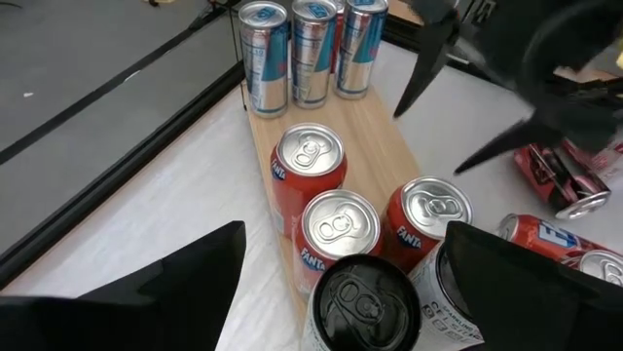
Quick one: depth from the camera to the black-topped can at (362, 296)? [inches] The black-topped can at (362, 296) sits about 6.2 in away.
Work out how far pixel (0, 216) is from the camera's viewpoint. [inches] The camera is 51.1 in from pixel (0, 216).
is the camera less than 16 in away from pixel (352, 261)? yes
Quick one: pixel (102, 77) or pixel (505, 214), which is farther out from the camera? It would be pixel (102, 77).
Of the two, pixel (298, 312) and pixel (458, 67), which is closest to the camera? Looks like pixel (298, 312).
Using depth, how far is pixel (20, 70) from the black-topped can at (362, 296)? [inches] Close to 97.0 in.
